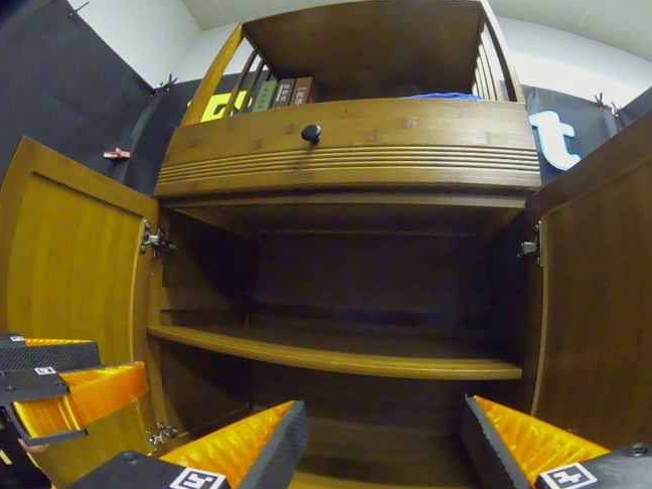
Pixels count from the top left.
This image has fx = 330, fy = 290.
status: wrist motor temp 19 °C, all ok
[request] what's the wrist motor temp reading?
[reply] The wrist motor temp is 19 °C.
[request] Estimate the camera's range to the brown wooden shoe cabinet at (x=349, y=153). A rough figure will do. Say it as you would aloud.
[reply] thirty-eight centimetres
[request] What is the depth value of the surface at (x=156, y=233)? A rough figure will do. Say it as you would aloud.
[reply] forty-six centimetres
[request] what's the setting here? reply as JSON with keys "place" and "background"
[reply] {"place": "indoors, in front of a piece of wooden furniture", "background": "white wall partly covered with dark sheeting"}
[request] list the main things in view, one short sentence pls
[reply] There's a wooden cabinet, a few books, something blue on the top shelf, yellow and light blue shapes in the background, and orange-and-black gripper fingers.
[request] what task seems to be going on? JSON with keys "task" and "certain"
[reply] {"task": "possibly opening the cupboard or reaching into it, as the grippers are in front of its open doors", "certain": false}
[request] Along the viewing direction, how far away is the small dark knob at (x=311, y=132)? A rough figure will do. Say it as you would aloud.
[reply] thirty-nine centimetres
